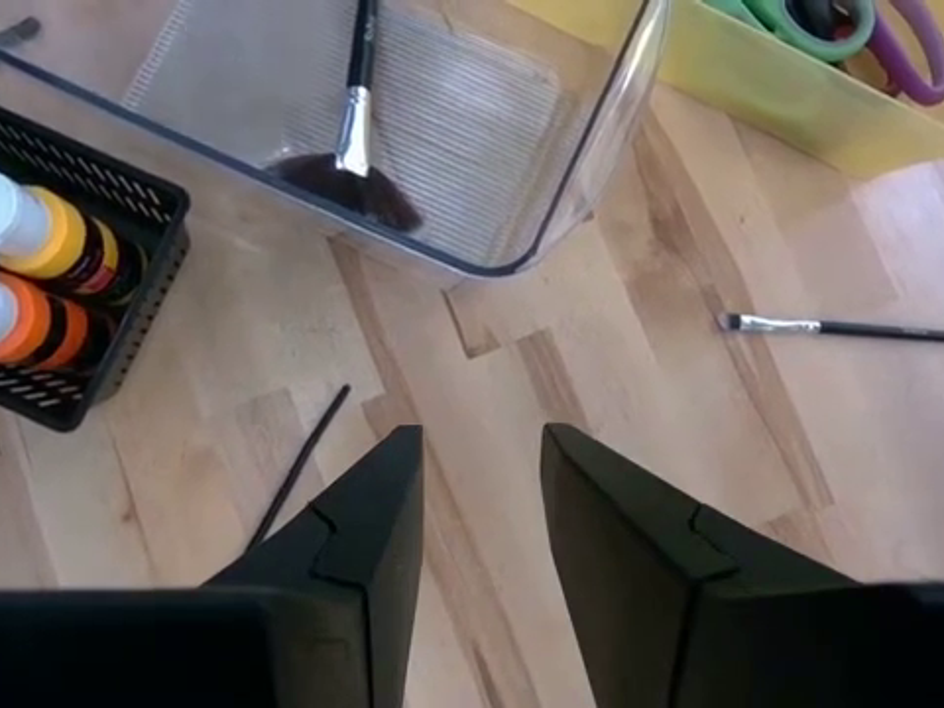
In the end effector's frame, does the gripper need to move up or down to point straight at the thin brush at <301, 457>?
Down.
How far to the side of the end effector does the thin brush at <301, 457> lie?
Left 8cm.
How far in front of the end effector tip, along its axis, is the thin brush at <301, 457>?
18cm.
